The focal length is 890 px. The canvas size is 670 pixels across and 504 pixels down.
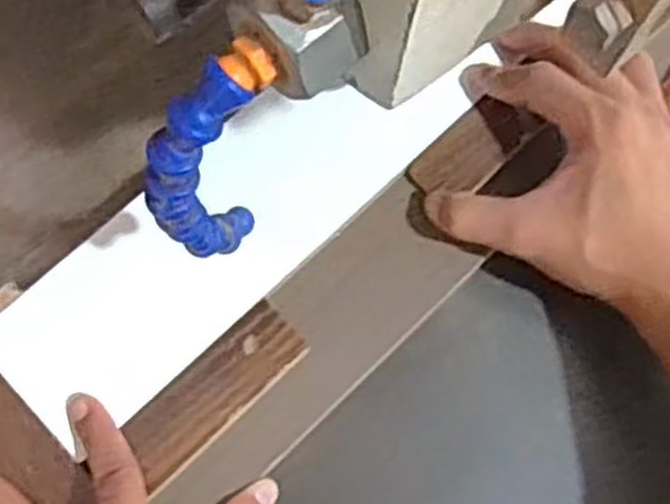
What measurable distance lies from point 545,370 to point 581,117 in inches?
4.98

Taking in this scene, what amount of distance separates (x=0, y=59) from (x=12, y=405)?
20.3 cm

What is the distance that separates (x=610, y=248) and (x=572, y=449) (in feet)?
0.34

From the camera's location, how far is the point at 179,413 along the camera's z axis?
0.40m

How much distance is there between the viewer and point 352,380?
428 millimetres

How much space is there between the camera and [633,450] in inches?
17.87

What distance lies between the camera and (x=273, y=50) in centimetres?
23.7

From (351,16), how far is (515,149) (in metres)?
0.23

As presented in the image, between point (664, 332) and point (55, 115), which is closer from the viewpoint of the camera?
point (664, 332)

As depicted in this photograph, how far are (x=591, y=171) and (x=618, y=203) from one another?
0.061 feet

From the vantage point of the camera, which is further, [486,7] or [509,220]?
[509,220]

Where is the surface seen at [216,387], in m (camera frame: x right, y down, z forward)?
(-0.055, 0.063, 0.408)

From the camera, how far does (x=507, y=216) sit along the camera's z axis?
1.387 ft

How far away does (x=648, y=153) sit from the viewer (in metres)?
0.42

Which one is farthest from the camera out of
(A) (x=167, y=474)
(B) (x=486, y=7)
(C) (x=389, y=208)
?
(C) (x=389, y=208)

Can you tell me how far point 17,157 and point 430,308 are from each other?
0.23 metres

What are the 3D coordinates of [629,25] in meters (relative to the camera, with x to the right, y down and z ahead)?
(0.079, -0.061, 0.248)

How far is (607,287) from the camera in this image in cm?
41.7

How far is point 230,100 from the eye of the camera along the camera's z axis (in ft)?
0.79

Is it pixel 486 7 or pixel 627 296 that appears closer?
pixel 486 7

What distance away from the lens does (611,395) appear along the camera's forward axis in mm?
463

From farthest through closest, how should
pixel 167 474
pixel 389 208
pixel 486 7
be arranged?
pixel 389 208 → pixel 167 474 → pixel 486 7

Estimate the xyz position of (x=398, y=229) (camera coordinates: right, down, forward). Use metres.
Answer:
(0.032, -0.011, 0.449)
